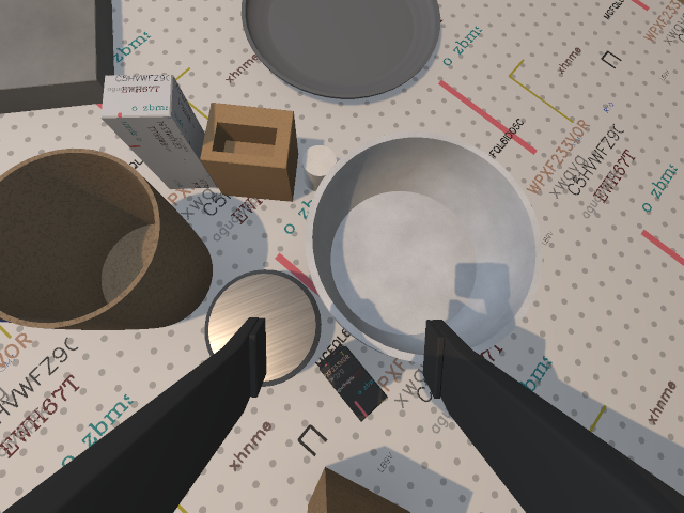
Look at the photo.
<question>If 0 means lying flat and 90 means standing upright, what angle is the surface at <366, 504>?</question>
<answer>90 degrees.</answer>
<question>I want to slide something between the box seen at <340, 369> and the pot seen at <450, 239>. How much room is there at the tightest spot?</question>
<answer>0.8 centimetres.</answer>
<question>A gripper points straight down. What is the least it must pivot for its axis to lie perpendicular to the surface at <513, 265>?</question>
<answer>82 degrees.</answer>
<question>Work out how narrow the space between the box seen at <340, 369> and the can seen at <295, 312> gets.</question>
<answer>0.7 centimetres.</answer>
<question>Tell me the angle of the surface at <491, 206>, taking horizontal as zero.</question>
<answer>79 degrees.</answer>
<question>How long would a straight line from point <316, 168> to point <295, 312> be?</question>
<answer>11.9 centimetres.</answer>
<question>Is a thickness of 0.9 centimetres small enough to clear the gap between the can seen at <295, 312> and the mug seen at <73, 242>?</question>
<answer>Yes.</answer>
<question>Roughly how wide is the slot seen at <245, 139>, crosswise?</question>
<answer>2.4 centimetres.</answer>
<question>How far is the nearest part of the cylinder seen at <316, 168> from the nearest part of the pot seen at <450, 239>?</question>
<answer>1.4 centimetres.</answer>
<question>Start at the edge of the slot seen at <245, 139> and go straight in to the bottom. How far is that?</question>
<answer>2.5 centimetres.</answer>
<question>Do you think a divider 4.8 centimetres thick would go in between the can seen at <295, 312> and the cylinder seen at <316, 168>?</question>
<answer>Yes.</answer>
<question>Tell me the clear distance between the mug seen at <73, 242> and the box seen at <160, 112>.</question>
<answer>2.7 centimetres.</answer>
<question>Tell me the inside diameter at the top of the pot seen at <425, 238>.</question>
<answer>15.5 centimetres.</answer>
